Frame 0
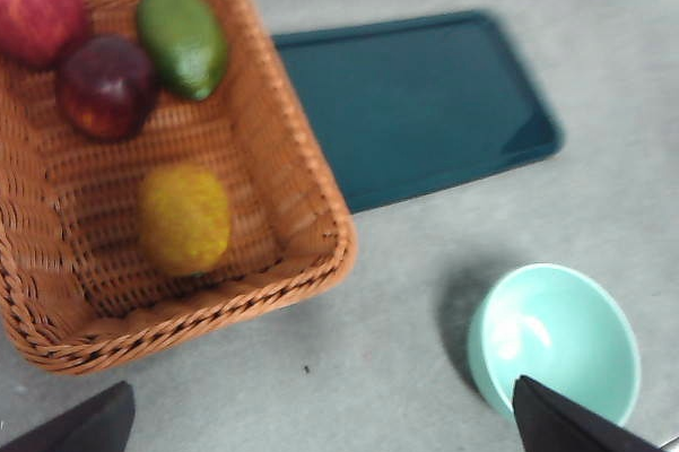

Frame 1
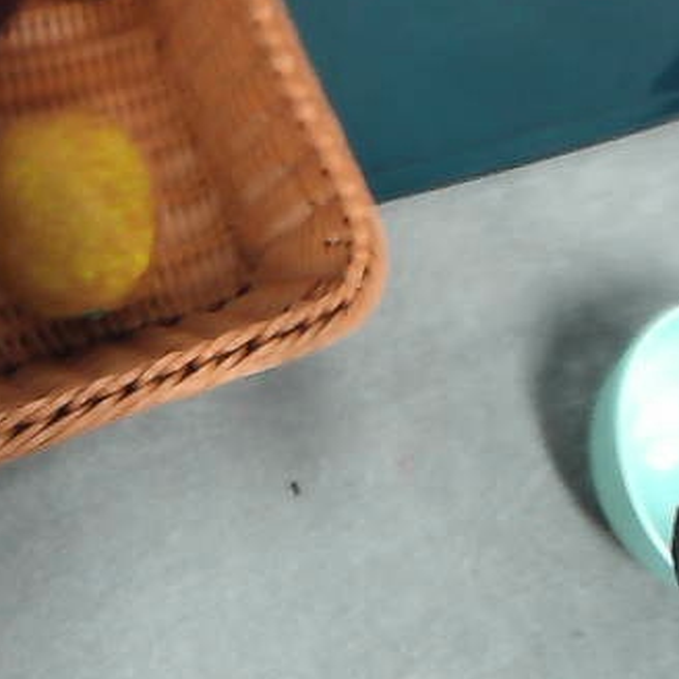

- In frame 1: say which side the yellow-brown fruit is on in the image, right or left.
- Left
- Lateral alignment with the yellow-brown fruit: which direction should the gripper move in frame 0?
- Left
